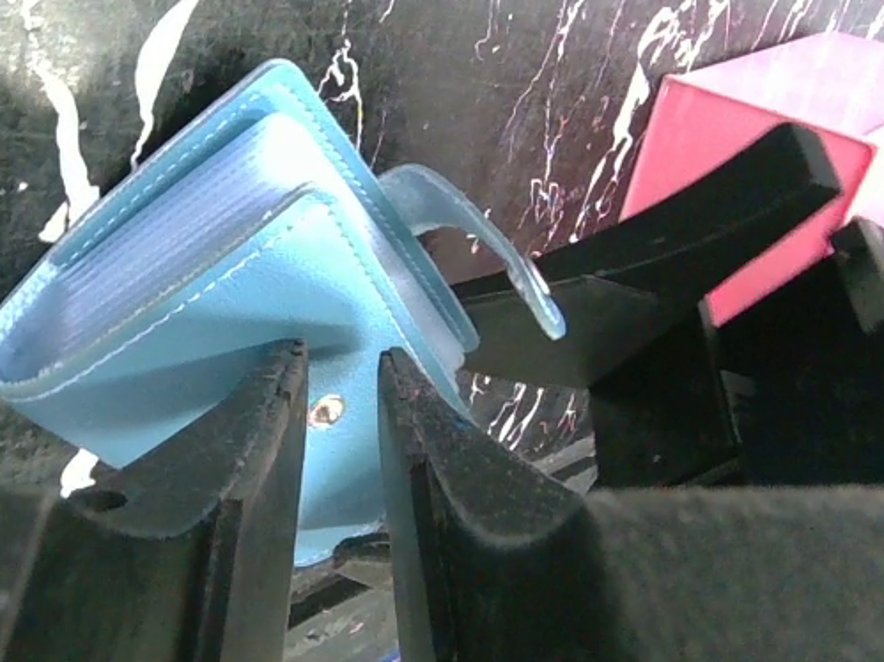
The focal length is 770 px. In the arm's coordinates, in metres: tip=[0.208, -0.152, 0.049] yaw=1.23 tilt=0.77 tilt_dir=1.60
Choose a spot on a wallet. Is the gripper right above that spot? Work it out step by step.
Wallet: pixel (245, 248)
Where the gripper would land: (333, 354)
Gap right in the picture ≈ -0.015 m
Gap up in the picture ≈ 0.031 m
Picture right, in the arm's axes = (cos(yaw), sin(yaw)) = (cos(1.23), sin(1.23)) = (0.334, 0.942)
Picture up, in the arm's axes = (-sin(yaw), cos(yaw)) = (-0.942, 0.334)
Move = gap right × picture right + gap up × picture up = -0.015 × (0.334, 0.942) + 0.031 × (-0.942, 0.334) = (-0.034, -0.004) m
Target = tip + move = (0.208, -0.152) + (-0.034, -0.004) = (0.174, -0.156) m
Length of the move = √((-0.034)² + (-0.004)²) = 0.034 m
Lined up (within 0.02 m)? 0.034 ≥ 0.02, so no
